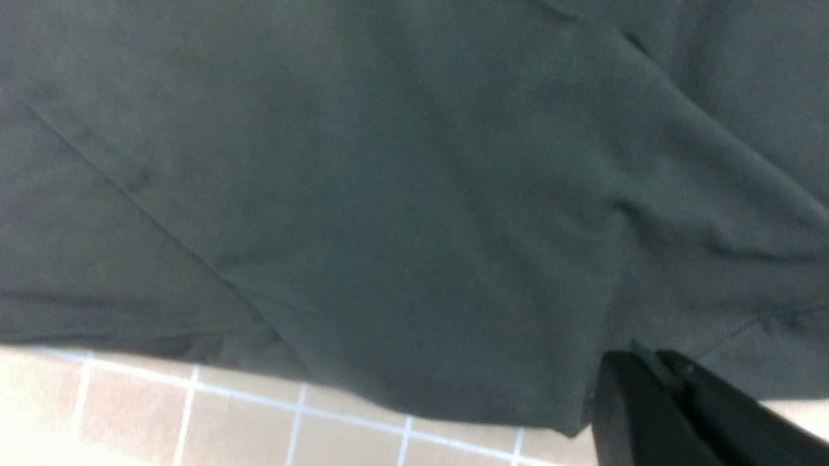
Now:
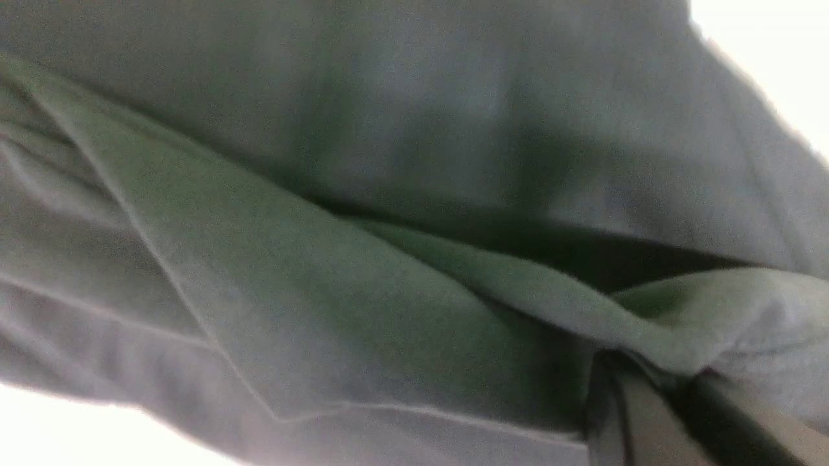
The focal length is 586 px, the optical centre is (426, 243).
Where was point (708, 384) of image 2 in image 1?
on the gripper
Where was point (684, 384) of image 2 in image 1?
on the gripper
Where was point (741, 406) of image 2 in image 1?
on the gripper
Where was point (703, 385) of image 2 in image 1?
on the gripper
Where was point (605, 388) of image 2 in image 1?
on the gripper
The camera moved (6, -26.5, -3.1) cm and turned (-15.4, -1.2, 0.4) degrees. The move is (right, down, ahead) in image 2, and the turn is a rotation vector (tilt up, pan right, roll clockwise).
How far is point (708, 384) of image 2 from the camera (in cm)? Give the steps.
Same point in image 1: it moves with the camera, so can't triangulate
Depth ≈ 9.5 cm
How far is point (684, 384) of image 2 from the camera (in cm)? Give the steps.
Same point in image 1: it moves with the camera, so can't triangulate
Depth ≈ 9.6 cm
